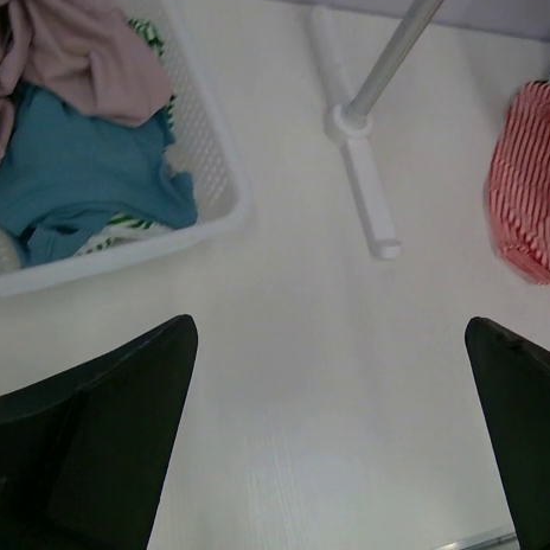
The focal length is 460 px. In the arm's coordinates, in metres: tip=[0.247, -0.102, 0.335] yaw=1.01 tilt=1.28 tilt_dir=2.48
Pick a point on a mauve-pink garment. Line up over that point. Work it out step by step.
Mauve-pink garment: at (31, 52)
Spot straight below the gripper: (226, 415)
Error right in the picture ≈ -0.190 m
Error up in the picture ≈ 0.248 m
Picture right, in the arm's axes = (cos(yaw), sin(yaw)) = (cos(1.01), sin(1.01)) = (0.532, 0.847)
Picture up, in the arm's axes = (-sin(yaw), cos(yaw)) = (-0.847, 0.532)
Move = error right × picture right + error up × picture up = -0.190 × (0.532, 0.847) + 0.248 × (-0.847, 0.532) = (-0.311, -0.029) m
Target = tip + move = (0.247, -0.102) + (-0.311, -0.029) = (-0.064, -0.131) m
Length of the move = √((-0.311)² + (-0.029)²) = 0.312 m
Lined up to begin with (within 0.02 m)? 0.312 ≥ 0.02, so no
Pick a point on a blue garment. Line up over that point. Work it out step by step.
Blue garment: at (80, 172)
Spot straight below the gripper: (226, 415)
Error right in the picture ≈ -0.148 m
Error up in the picture ≈ 0.177 m
Picture right, in the arm's axes = (cos(yaw), sin(yaw)) = (cos(1.01), sin(1.01)) = (0.532, 0.847)
Picture up, in the arm's axes = (-sin(yaw), cos(yaw)) = (-0.847, 0.532)
Move = error right × picture right + error up × picture up = -0.148 × (0.532, 0.847) + 0.177 × (-0.847, 0.532) = (-0.229, -0.031) m
Target = tip + move = (0.247, -0.102) + (-0.229, -0.031) = (0.018, -0.133) m
Length of the move = √((-0.229)² + (-0.031)²) = 0.231 m
Lined up to begin with (within 0.02 m)? 0.231 ≥ 0.02, so no
